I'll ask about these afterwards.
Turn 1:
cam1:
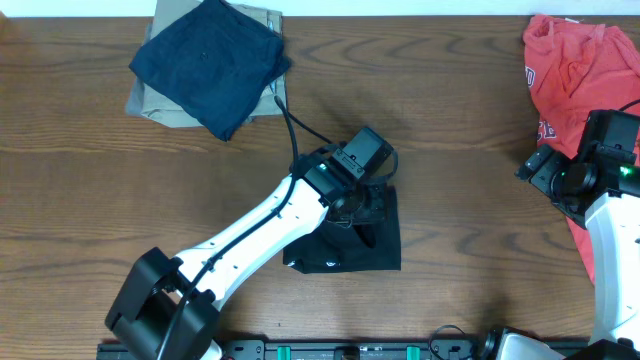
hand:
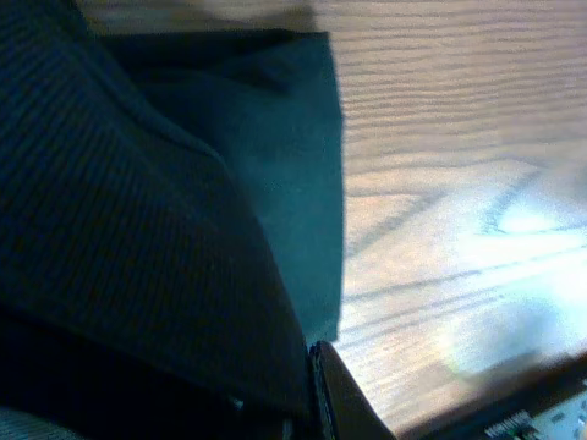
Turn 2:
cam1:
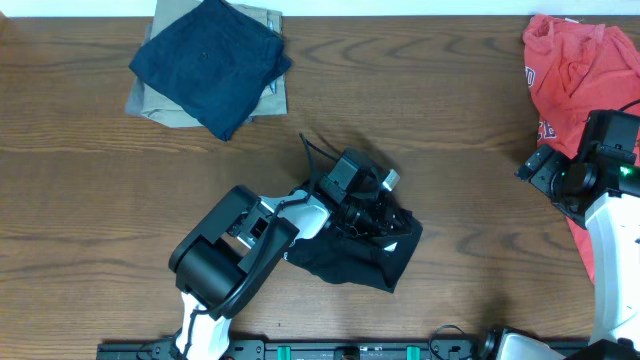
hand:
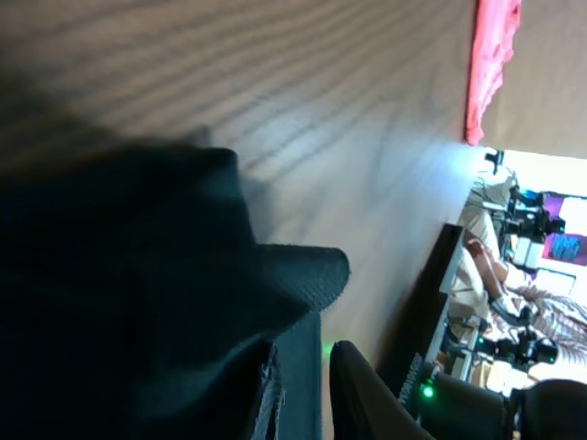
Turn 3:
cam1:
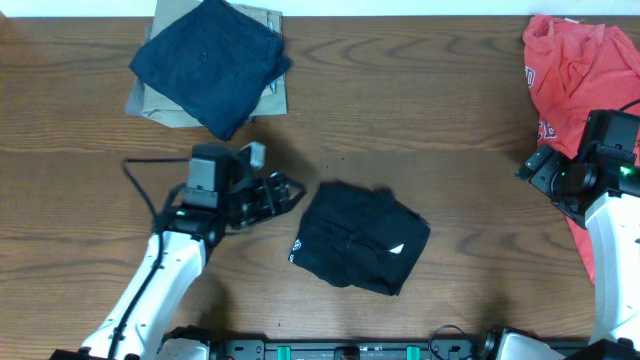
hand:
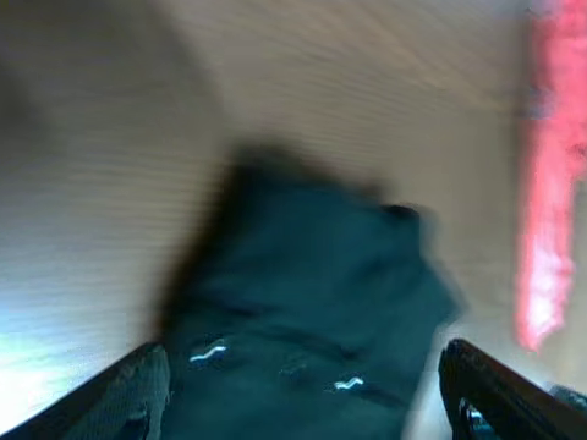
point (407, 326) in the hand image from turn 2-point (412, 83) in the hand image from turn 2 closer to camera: point (412, 83) in the hand image from turn 2
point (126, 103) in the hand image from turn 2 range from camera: 6.9 cm
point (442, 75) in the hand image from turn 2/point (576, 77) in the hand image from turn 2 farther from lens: point (576, 77) in the hand image from turn 2
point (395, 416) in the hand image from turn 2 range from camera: 6.1 cm
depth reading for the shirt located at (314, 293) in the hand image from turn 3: 19.4 cm
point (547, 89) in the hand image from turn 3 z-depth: 51.5 cm
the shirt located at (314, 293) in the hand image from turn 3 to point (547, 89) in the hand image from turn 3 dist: 50.4 cm
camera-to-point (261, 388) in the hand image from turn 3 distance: 18.3 cm
